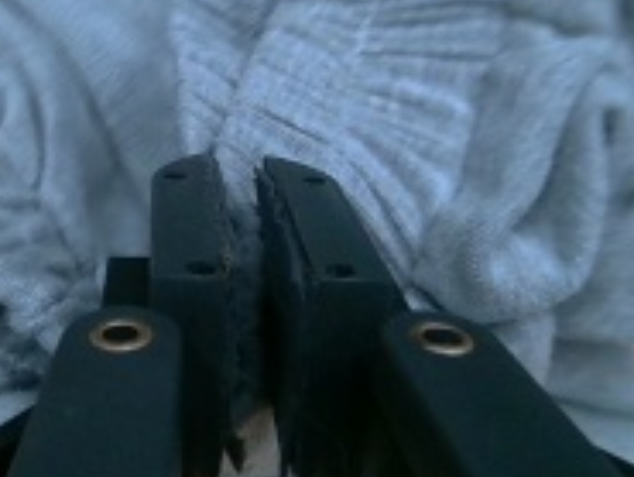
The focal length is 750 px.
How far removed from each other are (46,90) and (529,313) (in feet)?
0.328

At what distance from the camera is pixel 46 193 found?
0.135 meters

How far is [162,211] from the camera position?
0.092m

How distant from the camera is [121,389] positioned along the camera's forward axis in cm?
6.4

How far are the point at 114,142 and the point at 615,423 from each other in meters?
0.120

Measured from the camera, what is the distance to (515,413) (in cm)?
6.6

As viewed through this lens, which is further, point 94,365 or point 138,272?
point 138,272

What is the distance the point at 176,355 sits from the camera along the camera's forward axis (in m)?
0.069

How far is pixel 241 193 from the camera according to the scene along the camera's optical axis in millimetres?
122

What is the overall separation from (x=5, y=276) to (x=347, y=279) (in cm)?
5.5

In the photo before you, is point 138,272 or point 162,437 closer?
point 162,437

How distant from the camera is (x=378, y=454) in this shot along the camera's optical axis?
8.0 cm

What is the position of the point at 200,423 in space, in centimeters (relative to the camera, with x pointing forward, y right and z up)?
(8.1, -1.3, -2.0)

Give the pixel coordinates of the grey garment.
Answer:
(412,22)

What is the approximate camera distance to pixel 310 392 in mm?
83

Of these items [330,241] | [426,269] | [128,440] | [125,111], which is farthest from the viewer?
[125,111]

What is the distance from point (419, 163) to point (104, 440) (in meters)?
0.083

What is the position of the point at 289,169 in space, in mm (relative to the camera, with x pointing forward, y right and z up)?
(108, -4, 10)
